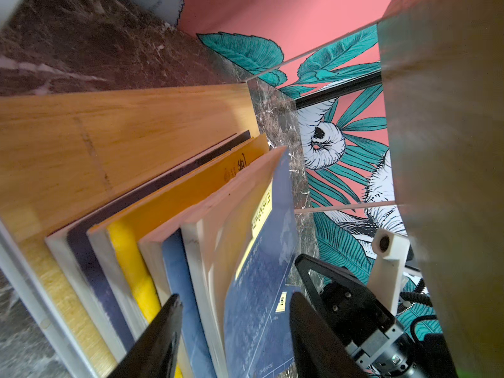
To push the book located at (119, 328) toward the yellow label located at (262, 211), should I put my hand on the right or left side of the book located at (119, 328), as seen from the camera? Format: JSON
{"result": "left"}
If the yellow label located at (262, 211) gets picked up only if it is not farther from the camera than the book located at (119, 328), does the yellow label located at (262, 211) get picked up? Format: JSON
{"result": "no"}
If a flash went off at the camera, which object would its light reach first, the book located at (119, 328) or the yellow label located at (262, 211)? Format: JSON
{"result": "the book"}
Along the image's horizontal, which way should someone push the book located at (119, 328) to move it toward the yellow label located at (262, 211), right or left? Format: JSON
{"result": "right"}
